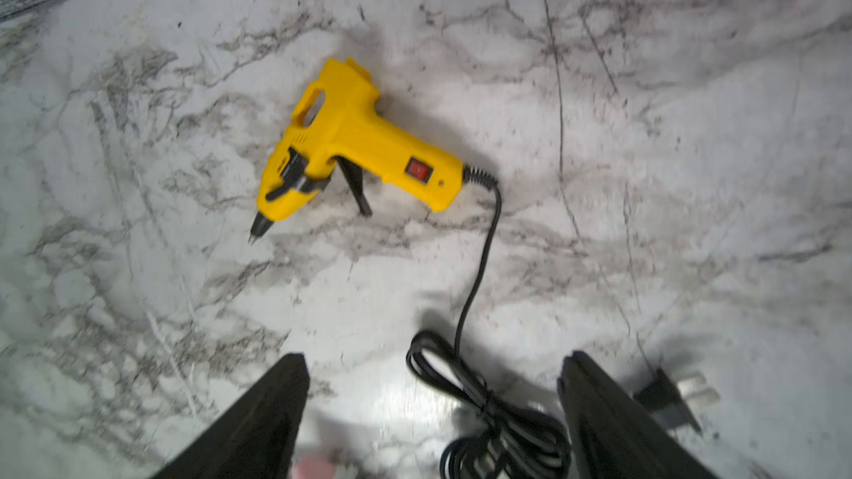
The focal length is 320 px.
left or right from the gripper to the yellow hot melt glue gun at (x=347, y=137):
left
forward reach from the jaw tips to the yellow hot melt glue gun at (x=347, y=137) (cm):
11.8
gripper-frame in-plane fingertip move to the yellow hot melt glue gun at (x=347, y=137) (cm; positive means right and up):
-5.3, 3.3
